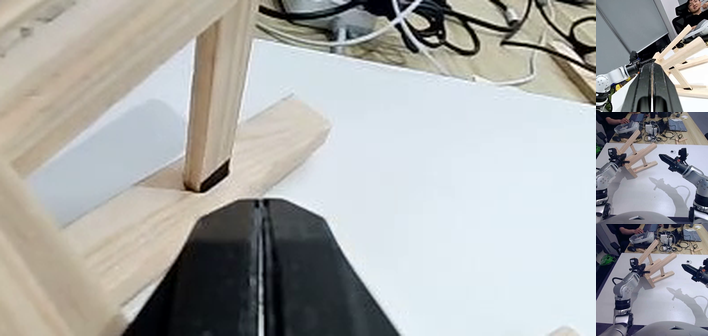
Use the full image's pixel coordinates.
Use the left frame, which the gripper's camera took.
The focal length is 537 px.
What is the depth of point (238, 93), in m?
0.21
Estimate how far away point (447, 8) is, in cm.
53.4
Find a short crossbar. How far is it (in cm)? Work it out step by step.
Pixel: (220, 97)
Endpoints: (192, 81), (243, 90)
Apparent size = sqrt((243 - 192)^2 + (90 - 81)^2) = 52 px
Real size ≈ 2.0 cm
Distance from the camera = focal length * real size / apparent size = 537 * 2.0 / 52 = 20.7 cm
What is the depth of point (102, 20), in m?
0.12
